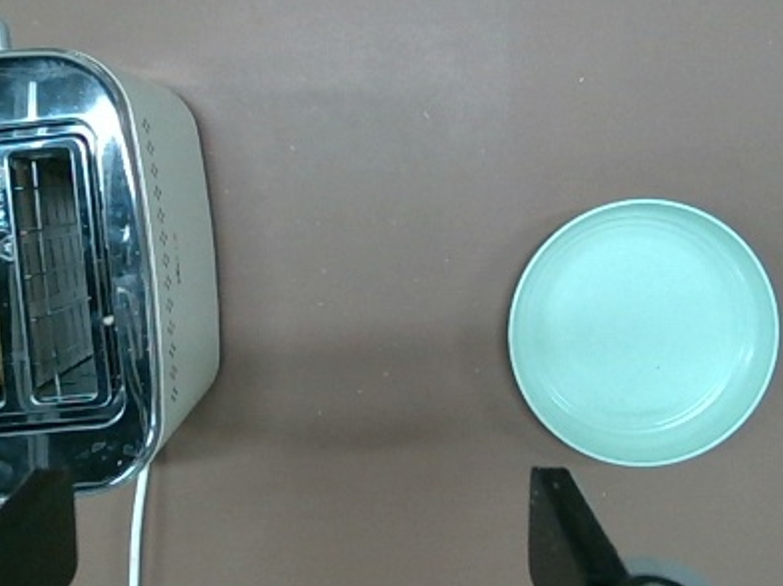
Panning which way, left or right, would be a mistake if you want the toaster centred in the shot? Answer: right
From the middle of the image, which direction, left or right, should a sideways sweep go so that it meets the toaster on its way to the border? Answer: left
